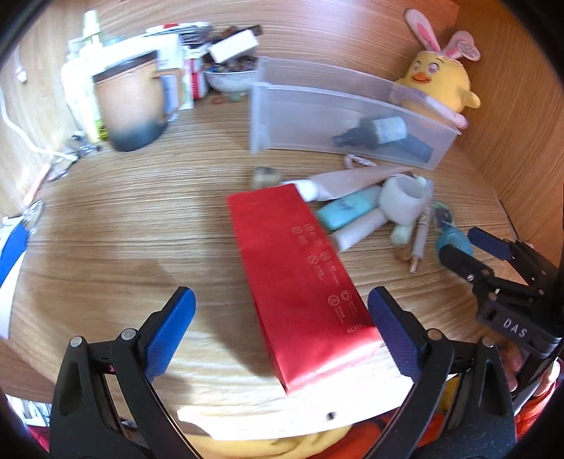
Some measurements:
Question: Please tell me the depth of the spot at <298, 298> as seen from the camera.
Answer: approx. 10.3 centimeters

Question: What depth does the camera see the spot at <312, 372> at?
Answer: approx. 8.0 centimeters

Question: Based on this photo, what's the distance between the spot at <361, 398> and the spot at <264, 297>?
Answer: approx. 8.9 centimeters

